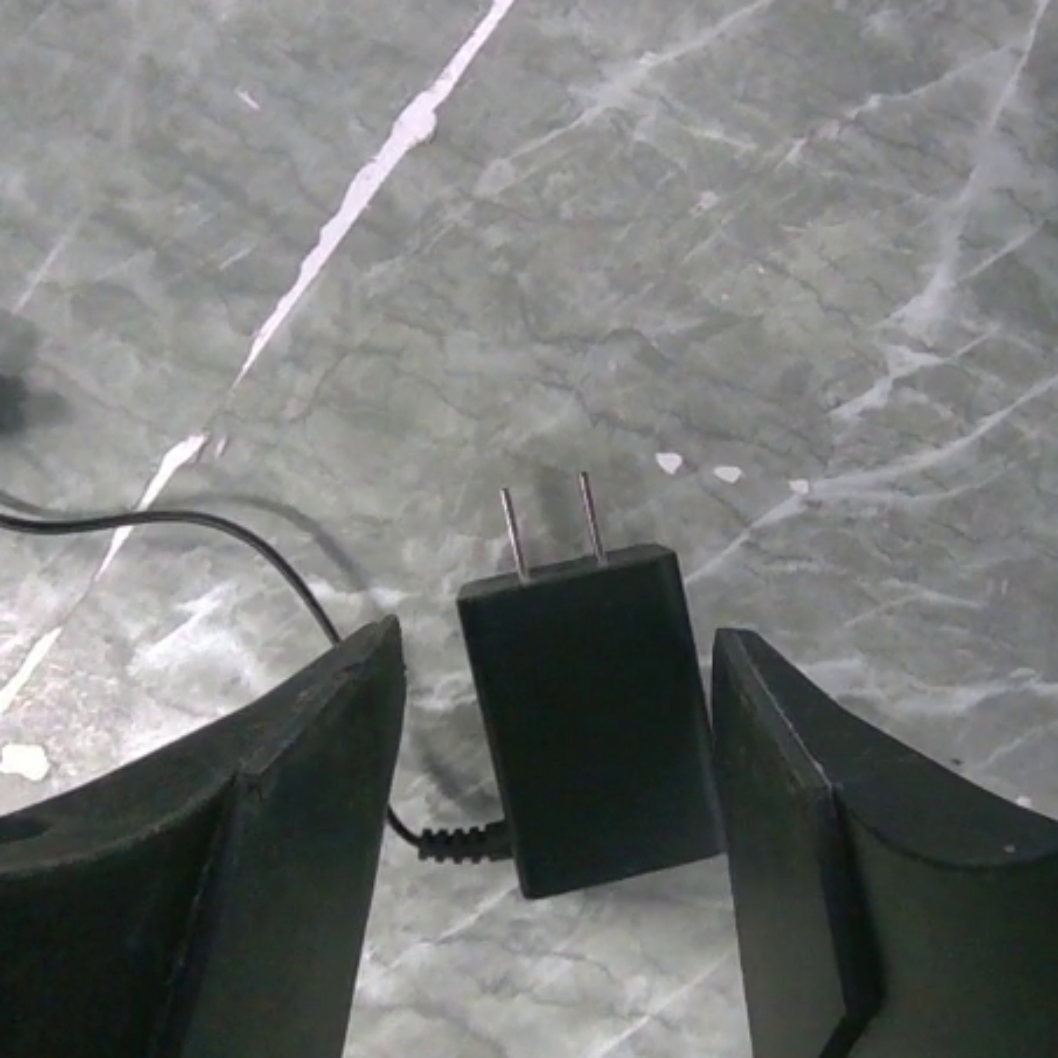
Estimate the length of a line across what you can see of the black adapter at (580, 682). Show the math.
Actual size ≈ 3.1 cm
Opposite edges: (483, 705), (695, 656)
Size in the image = √((695 − 483)² + (705 − 656)²) = 218 px
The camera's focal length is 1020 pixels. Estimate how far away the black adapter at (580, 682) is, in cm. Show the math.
Depth = focal length × actual size ÷ size in the image = 1020 × 3.1 ÷ 218 = 14.5 cm
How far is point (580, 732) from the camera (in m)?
0.145
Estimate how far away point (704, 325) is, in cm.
17.9
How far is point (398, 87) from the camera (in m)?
0.172
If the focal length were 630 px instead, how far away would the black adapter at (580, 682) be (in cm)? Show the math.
Depth = focal length × actual size ÷ size in the image = 630 × 3.1 ÷ 218 = 9.0 cm
